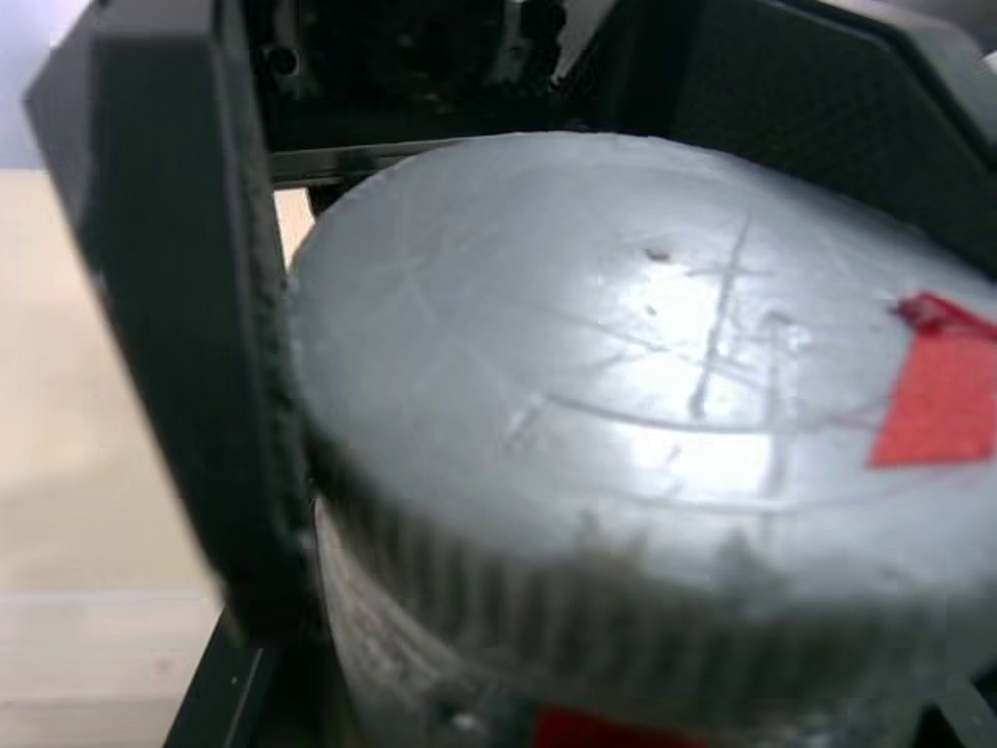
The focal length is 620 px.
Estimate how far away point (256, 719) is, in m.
0.061
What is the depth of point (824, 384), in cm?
6.0
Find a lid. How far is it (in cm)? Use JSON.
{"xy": [597, 362], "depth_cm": 5.6}
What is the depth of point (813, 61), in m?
0.068
